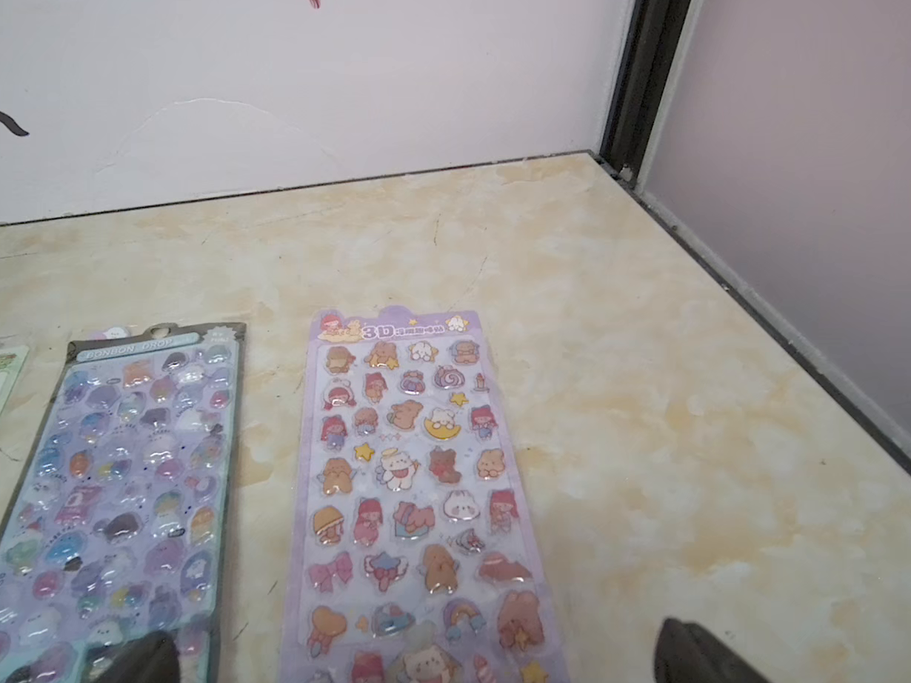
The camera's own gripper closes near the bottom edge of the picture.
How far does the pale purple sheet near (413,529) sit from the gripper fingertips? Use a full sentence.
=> The gap between the jaw tips and the pale purple sheet near (413,529) is about 107 millimetres.
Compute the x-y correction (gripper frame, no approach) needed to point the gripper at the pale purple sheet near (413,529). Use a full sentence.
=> The alignment correction needed for the pale purple sheet near (413,529) in the gripper's own frame is 6 millimetres left and 54 millimetres down.
